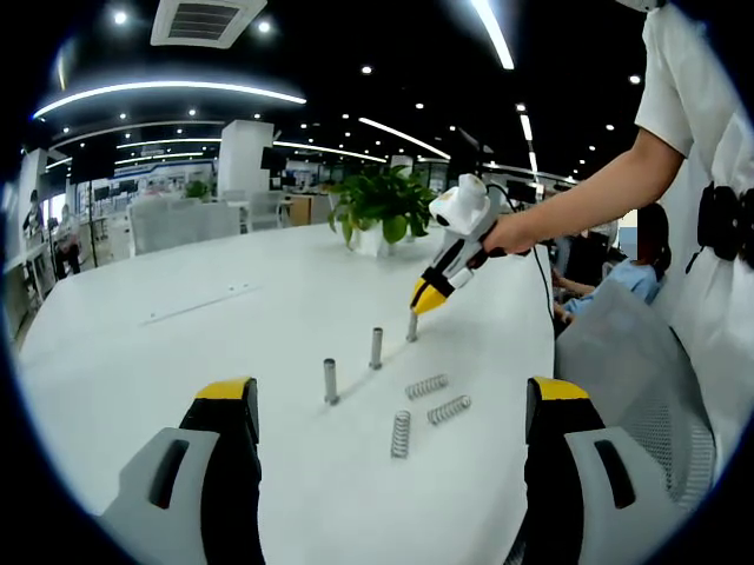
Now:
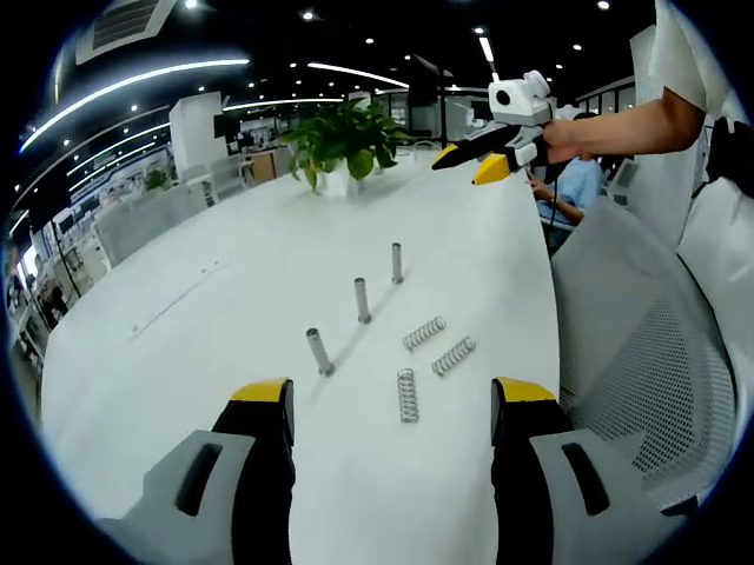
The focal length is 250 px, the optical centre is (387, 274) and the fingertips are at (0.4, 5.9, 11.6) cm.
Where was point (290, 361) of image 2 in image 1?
[300, 385]
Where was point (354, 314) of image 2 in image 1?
[366, 359]
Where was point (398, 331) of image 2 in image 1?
[404, 380]
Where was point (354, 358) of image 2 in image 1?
[358, 395]
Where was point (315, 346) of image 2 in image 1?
[328, 374]
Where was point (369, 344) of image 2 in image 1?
[375, 386]
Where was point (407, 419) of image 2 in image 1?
[397, 454]
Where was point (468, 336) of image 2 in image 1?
[466, 394]
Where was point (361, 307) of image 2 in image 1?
[374, 354]
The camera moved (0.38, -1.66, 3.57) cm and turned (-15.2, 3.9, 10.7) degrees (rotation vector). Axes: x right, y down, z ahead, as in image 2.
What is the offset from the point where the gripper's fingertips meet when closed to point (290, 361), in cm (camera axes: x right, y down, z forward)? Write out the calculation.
Match in image 1: (300, 385)
Lens distortion: too large to triangulate
Estimated depth ≈ 24.6 cm
Right of the camera ≈ -10.6 cm
Down from the camera ≈ 9.5 cm
From the fingertips = (right, down, depth) − fingertips = (-10.6, 9.5, 24.6) − (0.4, 5.9, 11.6) = (-11.0, 3.6, 13.0) cm
Would closing now pinch that exact spot? no
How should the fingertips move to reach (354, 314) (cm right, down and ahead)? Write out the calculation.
Match in image 1: (366, 359)
Lens distortion: too large to triangulate
Estimated depth ≈ 30.5 cm
Right of the camera = (x − centre x) × depth / focal length = (354 − 387) × 30.5 / 250 = -4.0 cm
Down from the camera = (y − centre y) × depth / focal length = (314 − 274) × 30.5 / 250 = 4.9 cm
From the fingertips = (right, down, depth) − fingertips = (-4.0, 4.9, 30.5) − (0.4, 5.9, 11.6) = (-4.4, -1.0, 18.9) cm
Would closing now pinch that exact spot? no
